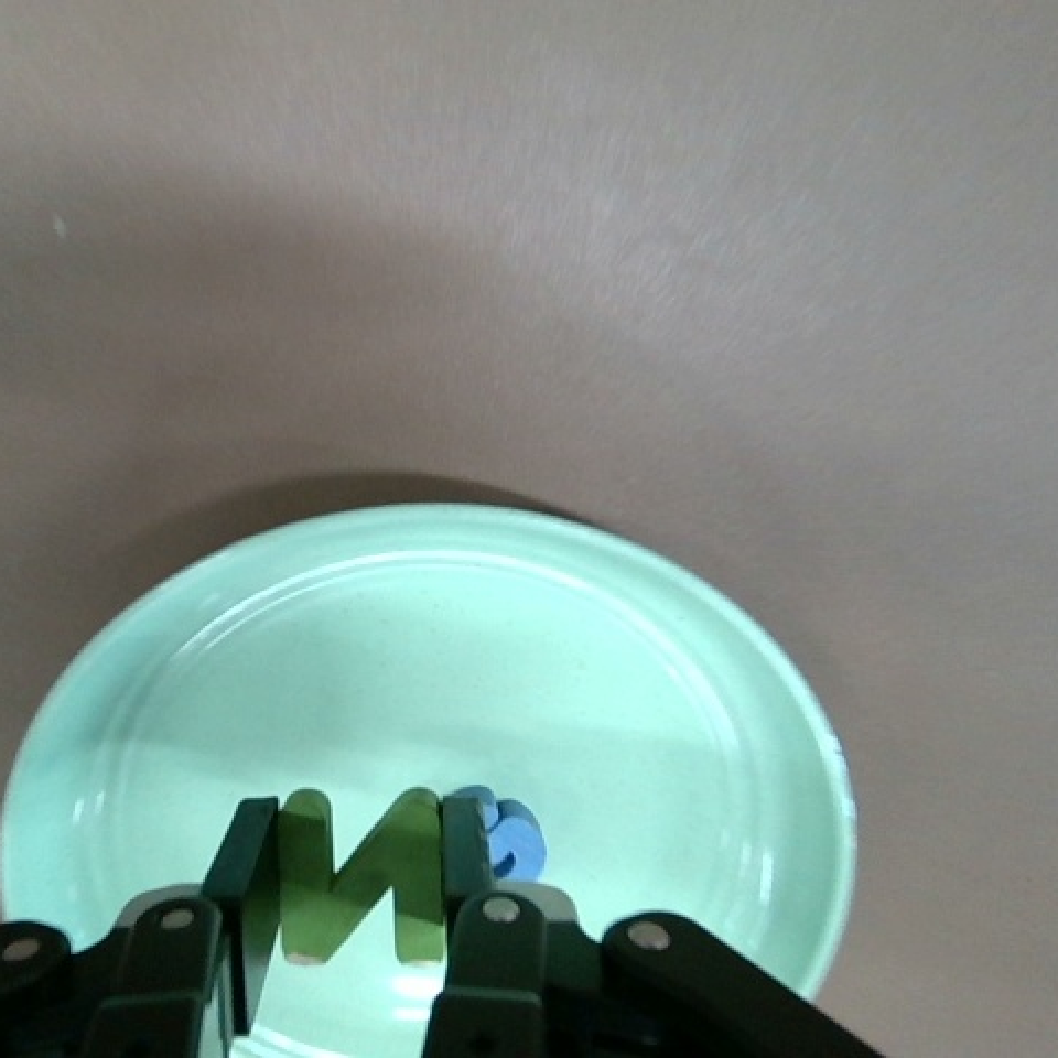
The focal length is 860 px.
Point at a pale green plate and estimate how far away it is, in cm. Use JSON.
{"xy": [362, 655], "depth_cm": 20.1}
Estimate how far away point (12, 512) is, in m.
0.19
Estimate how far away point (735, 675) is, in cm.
19.4
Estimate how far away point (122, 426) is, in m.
0.18
